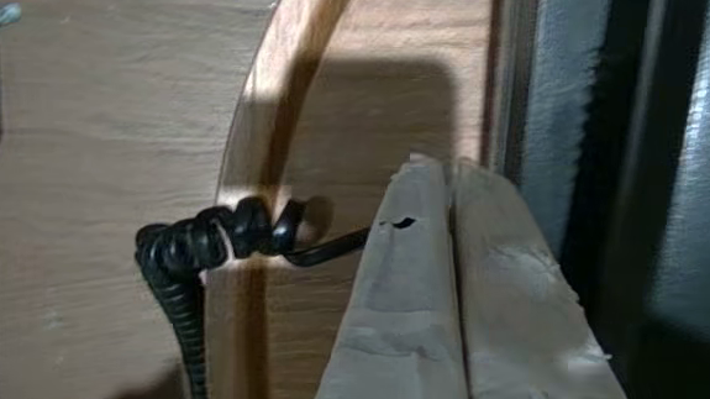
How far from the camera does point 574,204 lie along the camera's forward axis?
174 mm

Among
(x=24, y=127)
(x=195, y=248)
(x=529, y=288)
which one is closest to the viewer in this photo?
(x=529, y=288)

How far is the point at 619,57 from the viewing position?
16.7cm

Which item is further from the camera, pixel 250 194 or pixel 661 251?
pixel 250 194

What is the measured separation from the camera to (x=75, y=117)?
818 millimetres

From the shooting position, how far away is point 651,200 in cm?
14.6

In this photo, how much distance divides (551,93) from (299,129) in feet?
0.24

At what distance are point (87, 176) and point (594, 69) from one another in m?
0.73

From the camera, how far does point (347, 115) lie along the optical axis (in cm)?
21.9

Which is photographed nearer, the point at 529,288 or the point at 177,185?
the point at 529,288

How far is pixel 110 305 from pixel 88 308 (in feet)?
0.07

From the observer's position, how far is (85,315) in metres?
0.83

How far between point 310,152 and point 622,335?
10.2 centimetres

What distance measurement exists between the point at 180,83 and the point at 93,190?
143mm

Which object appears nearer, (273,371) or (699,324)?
(699,324)

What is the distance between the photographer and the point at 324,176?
0.723 ft

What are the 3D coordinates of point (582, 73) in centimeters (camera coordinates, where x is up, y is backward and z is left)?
(2.7, -17.0, -4.9)

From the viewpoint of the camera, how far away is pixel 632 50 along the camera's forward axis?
0.17 meters

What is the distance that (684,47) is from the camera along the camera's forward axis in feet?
0.46

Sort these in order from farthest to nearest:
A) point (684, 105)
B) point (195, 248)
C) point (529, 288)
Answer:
1. point (195, 248)
2. point (684, 105)
3. point (529, 288)

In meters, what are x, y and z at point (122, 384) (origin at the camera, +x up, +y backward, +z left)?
(-0.197, -0.835, 0.247)

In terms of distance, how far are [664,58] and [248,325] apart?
130mm

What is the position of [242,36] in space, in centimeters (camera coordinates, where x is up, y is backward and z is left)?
(16.7, -82.3, 11.7)
